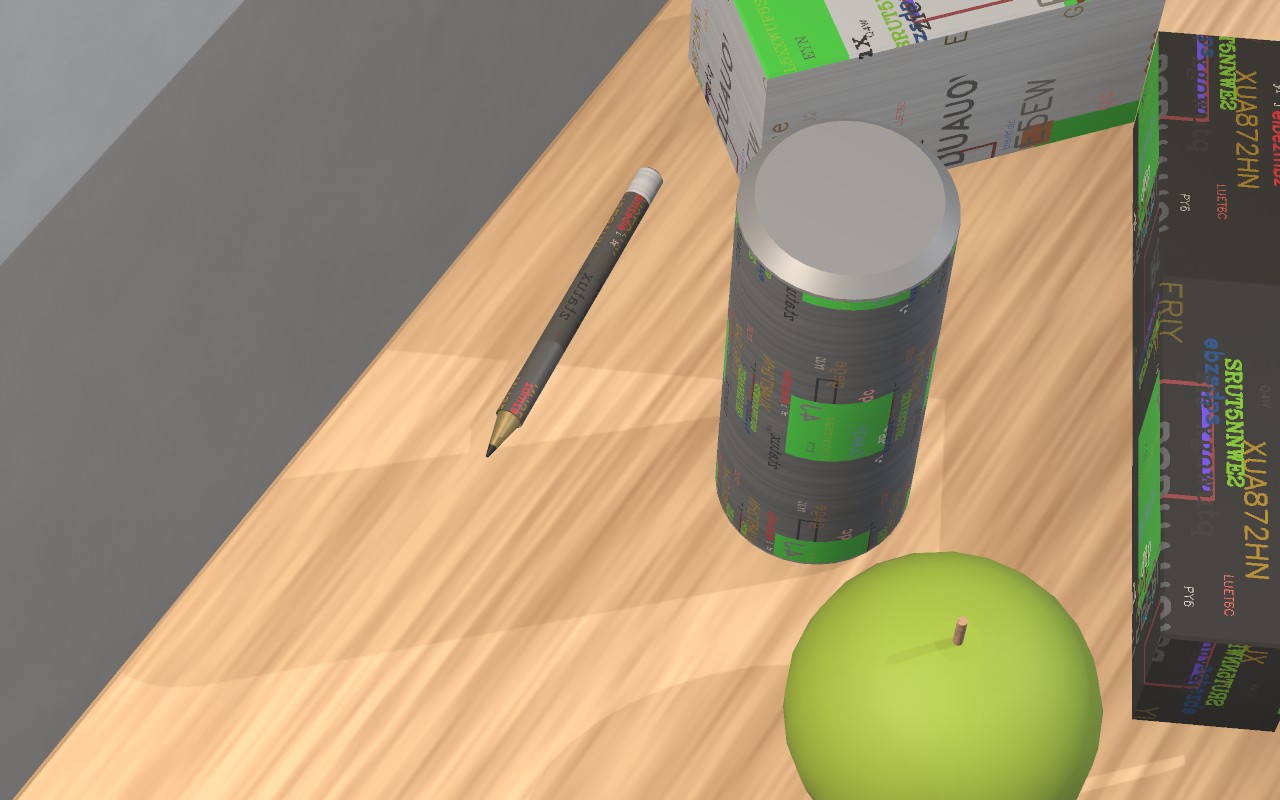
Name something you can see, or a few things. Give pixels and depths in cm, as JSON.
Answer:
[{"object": "box", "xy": [1207, 384], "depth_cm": 77.9}]

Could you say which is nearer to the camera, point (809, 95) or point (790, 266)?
point (790, 266)

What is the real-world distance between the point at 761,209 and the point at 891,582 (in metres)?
0.10

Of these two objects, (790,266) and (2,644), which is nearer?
(790,266)

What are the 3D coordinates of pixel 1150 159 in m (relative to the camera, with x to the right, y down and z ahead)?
(0.143, -0.067, 0.836)

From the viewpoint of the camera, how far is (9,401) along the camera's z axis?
1.26 meters

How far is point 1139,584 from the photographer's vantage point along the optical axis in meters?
0.79

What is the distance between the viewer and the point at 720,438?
78.6cm

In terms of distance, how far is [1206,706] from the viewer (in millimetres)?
768

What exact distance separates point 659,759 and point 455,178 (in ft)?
2.77

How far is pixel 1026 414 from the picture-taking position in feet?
2.72

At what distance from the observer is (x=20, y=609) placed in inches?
53.82

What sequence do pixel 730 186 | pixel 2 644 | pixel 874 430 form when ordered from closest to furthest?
pixel 874 430 < pixel 730 186 < pixel 2 644

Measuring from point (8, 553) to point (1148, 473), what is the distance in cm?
68.4

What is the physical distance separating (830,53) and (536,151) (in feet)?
2.84

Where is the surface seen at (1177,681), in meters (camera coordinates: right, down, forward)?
(0.137, 0.072, 0.758)

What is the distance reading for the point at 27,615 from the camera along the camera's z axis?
4.517 ft

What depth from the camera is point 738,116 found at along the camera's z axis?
0.85m
